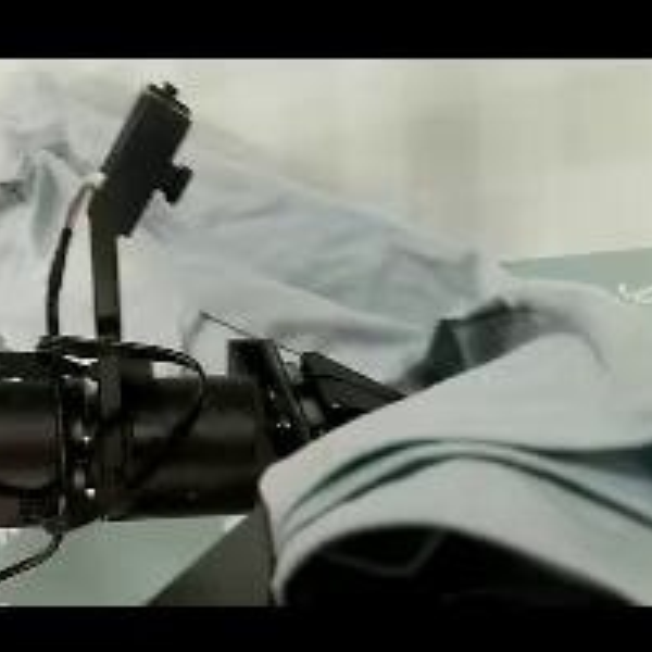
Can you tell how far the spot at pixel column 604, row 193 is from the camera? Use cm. 35.3
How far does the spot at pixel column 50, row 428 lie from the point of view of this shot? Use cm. 25.5
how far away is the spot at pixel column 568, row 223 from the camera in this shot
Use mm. 361
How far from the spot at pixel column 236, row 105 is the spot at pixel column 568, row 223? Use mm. 214
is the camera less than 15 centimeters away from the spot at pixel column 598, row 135 no
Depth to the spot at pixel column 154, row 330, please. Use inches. 19.7
